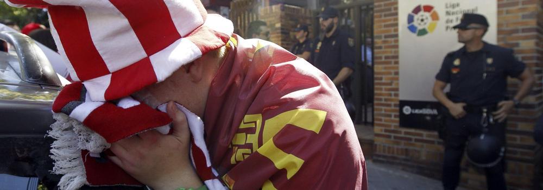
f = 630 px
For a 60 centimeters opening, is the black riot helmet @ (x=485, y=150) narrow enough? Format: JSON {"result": true}
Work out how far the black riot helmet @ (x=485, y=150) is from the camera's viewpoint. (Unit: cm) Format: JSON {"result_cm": 465.1}
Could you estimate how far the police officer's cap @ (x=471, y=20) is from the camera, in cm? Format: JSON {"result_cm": 484.7}
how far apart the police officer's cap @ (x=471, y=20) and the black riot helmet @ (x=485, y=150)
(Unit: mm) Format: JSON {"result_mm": 1005}
